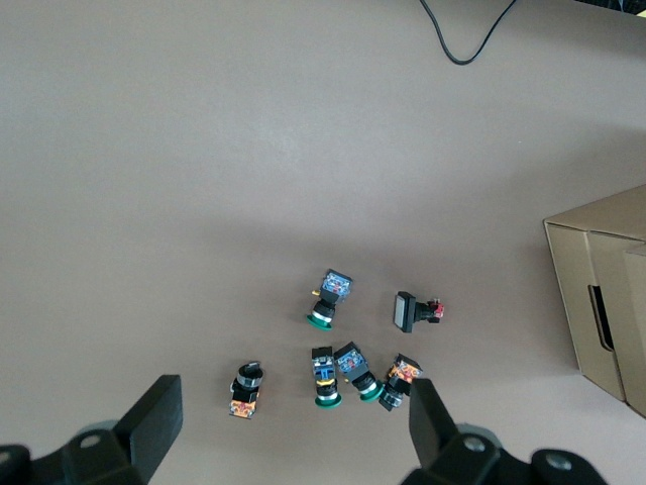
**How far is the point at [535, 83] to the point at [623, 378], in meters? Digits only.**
0.388

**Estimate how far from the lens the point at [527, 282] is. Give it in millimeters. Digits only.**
555

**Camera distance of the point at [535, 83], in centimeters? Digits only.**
51.5

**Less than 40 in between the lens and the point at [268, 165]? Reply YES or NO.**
YES

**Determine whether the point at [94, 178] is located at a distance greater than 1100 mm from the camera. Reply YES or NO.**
NO

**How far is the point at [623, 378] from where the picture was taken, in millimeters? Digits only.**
468

